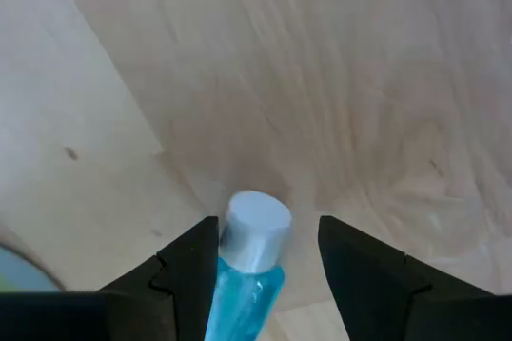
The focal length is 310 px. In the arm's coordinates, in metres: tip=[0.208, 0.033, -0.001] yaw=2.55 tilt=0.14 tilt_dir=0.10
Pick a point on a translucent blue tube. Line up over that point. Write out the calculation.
Translucent blue tube: pixel (247, 270)
Going straight down, the gripper lands at: (267, 221)
Offset right in the picture ≈ -0.007 m
Offset up in the picture ≈ -0.022 m
Picture right, in the arm's axes = (cos(yaw), sin(yaw)) = (cos(2.55), sin(2.55)) = (-0.830, 0.558)
Picture up, in the arm's axes = (-sin(yaw), cos(yaw)) = (-0.558, -0.830)
Move = offset right * picture right + offset up * picture up = -0.007 * (-0.830, 0.558) + (-0.022) * (-0.558, -0.830) = (0.018, 0.014) m
New position = tip + move = (0.208, 0.033) + (0.018, 0.014) = (0.226, 0.047) m
Distance to move = sqrt(0.018^2 + 0.014^2) = 0.023 m
Lined up to begin with (within 0.02 m)? 0.023 >= 0.02, so no
